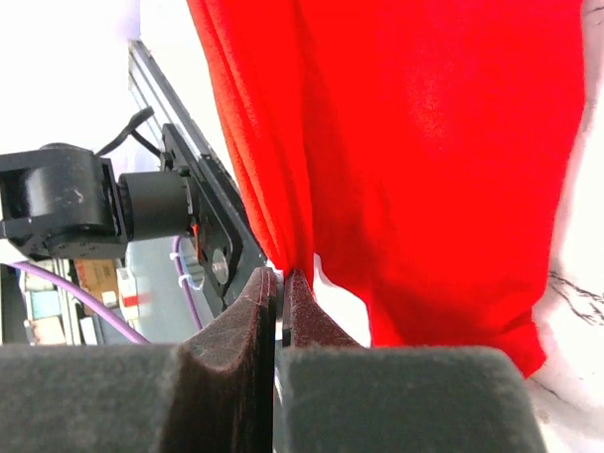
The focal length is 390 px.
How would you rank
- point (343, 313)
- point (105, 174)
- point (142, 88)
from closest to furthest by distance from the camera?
point (343, 313) → point (105, 174) → point (142, 88)

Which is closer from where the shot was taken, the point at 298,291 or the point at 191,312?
the point at 298,291

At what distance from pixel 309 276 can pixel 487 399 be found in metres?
0.111

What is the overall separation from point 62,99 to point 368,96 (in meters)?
0.545

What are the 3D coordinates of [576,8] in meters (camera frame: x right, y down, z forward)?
(0.068, -0.054, 0.096)

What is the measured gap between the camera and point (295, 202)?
0.436 feet

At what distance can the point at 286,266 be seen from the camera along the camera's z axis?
133mm

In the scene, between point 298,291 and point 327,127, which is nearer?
point 298,291

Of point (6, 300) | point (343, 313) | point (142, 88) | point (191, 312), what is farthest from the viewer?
point (6, 300)

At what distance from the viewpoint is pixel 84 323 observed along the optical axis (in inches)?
89.26

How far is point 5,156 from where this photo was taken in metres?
0.280

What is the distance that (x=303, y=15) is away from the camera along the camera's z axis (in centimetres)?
13.5

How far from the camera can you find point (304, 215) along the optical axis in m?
0.135

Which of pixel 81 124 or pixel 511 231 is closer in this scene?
pixel 511 231

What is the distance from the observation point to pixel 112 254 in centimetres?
33.4

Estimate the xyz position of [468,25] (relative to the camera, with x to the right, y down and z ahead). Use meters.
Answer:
(0.047, -0.057, 0.110)

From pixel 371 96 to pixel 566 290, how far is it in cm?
8.8

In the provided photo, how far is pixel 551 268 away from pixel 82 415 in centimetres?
12.6

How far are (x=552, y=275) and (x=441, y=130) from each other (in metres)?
0.055

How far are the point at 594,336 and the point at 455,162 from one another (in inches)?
2.48

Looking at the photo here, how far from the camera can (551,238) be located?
11.1 cm

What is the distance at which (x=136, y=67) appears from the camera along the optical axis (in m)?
0.521

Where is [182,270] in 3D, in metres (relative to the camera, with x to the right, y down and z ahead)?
(-0.138, 0.051, 0.447)
